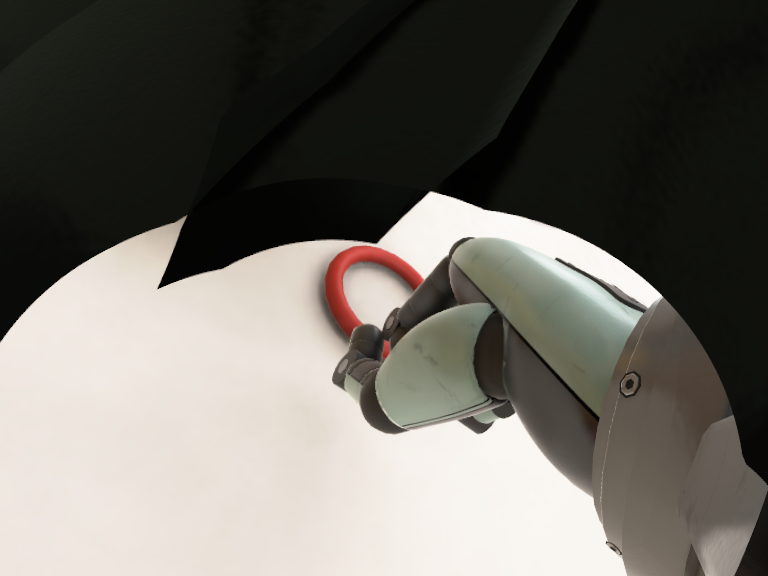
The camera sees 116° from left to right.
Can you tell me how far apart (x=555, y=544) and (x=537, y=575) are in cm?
3.3

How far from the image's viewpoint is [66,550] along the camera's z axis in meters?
0.086

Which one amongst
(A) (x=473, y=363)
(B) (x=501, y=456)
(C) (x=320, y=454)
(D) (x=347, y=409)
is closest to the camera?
(A) (x=473, y=363)

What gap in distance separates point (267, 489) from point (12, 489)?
4.64 inches

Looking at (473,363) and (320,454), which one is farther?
(320,454)

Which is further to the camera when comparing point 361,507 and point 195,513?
point 361,507

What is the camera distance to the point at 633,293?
701mm

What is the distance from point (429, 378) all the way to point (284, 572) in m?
0.122

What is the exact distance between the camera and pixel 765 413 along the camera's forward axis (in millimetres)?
10

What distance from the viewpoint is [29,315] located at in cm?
12.6

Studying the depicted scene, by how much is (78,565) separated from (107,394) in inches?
3.07

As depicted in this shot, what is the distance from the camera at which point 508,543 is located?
0.198 m

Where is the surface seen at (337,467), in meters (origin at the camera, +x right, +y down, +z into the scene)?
(-0.024, 0.091, 0.177)

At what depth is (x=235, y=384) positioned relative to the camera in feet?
0.571

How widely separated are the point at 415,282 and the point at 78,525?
0.257 metres

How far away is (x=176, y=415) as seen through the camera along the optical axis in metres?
0.148

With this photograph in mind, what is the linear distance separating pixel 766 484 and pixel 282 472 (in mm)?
183

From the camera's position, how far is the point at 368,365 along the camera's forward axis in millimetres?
138

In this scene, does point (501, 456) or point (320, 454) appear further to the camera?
point (501, 456)

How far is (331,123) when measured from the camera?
21mm

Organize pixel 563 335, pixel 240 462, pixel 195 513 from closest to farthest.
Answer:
pixel 563 335
pixel 195 513
pixel 240 462

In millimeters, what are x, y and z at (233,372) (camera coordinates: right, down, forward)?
(-75, 42, 177)

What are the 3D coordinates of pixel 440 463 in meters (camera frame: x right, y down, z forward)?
(0.034, 0.106, 0.211)
